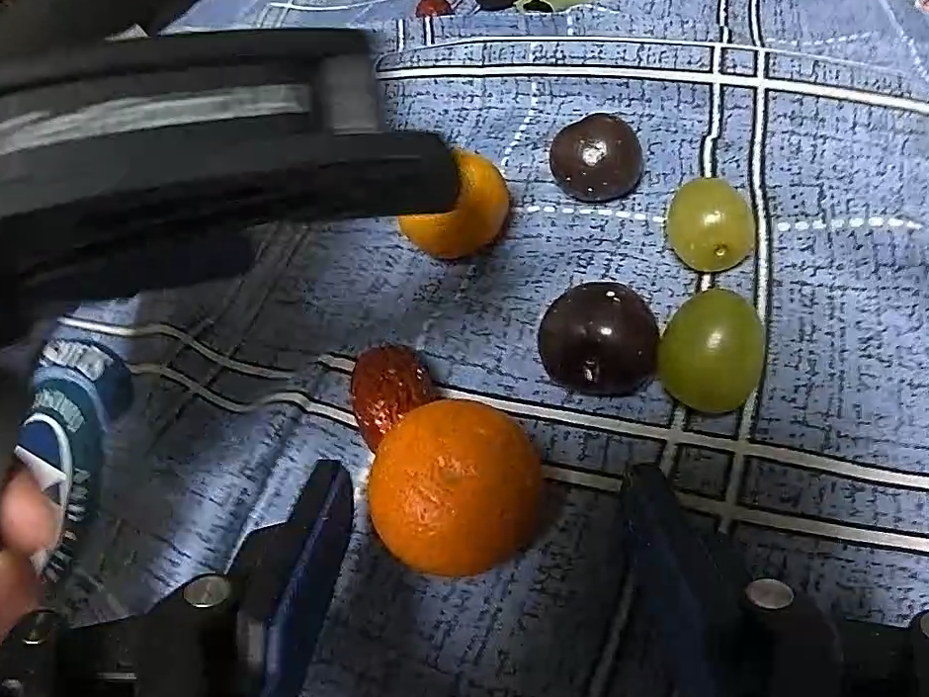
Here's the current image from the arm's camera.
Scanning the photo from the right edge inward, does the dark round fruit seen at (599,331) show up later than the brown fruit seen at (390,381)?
no

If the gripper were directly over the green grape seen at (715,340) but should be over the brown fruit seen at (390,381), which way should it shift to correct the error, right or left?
left

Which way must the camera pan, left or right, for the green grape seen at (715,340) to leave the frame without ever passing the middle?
left

